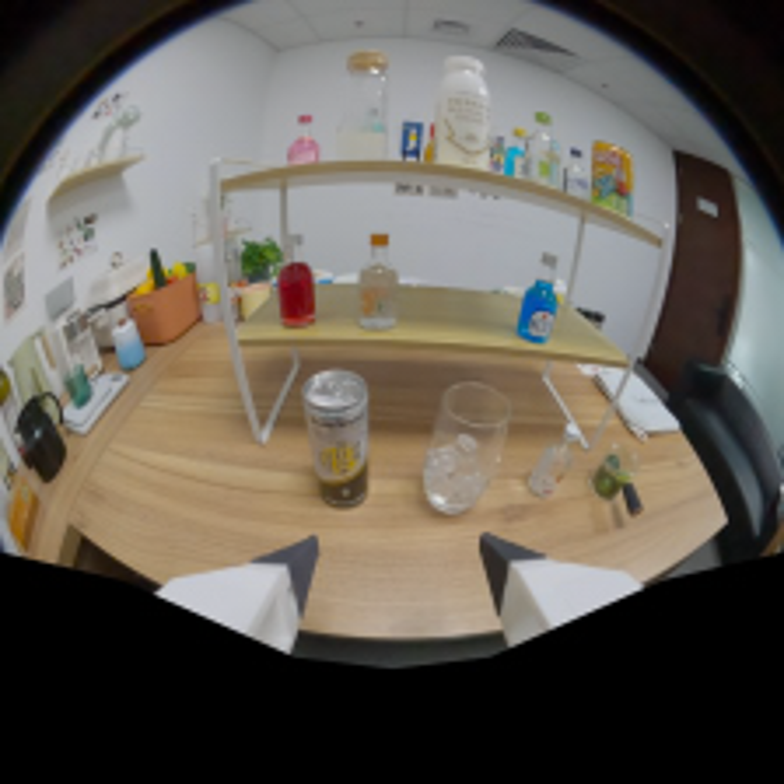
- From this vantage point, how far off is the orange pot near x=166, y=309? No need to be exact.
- 569 mm.
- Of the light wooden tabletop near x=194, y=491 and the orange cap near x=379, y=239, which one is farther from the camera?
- The light wooden tabletop.
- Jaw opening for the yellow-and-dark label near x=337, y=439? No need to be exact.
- 48 mm.
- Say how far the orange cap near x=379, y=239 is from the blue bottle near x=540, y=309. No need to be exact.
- 179 mm.
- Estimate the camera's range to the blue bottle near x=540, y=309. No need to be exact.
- 286 mm.
